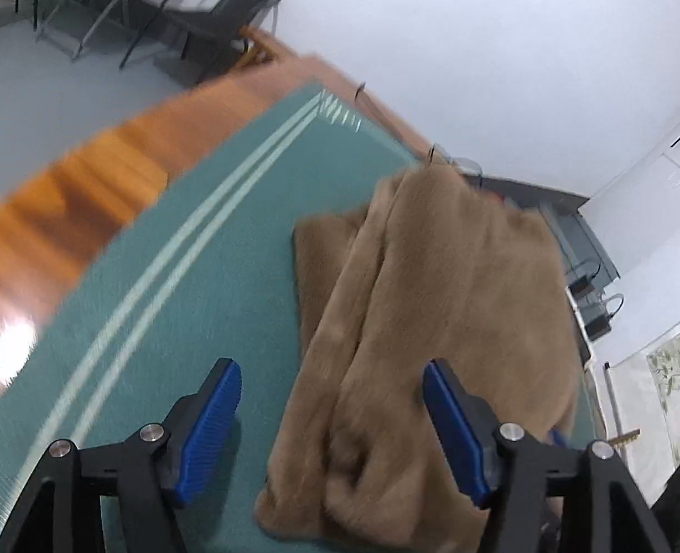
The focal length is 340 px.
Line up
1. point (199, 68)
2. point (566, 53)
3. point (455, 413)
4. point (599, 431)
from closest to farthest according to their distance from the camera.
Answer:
point (455, 413)
point (599, 431)
point (566, 53)
point (199, 68)

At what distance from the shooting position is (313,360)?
0.501 ft

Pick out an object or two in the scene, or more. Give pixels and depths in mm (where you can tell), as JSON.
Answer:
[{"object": "wooden table", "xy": [34, 209]}, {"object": "brown fleece garment", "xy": [427, 342], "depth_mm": 161}, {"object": "green mat", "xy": [183, 298], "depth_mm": 161}]

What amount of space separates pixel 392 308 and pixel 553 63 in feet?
6.959

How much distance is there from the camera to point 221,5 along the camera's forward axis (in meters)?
1.349

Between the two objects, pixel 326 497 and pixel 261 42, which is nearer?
pixel 326 497

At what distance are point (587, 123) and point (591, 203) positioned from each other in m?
0.618

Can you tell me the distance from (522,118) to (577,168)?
1.825 ft

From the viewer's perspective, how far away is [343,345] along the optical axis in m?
0.159

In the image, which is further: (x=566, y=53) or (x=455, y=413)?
(x=566, y=53)

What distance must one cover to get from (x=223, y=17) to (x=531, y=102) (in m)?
1.819

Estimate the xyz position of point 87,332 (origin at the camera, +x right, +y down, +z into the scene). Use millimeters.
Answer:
(-111, 25, 117)

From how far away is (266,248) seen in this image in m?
0.217

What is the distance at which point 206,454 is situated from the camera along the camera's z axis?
78 mm

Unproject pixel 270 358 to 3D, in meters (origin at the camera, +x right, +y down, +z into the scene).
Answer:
(-0.037, 0.044, 0.173)

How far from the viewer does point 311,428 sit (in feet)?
0.454

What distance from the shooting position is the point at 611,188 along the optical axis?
1.779 m

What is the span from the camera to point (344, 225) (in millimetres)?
224
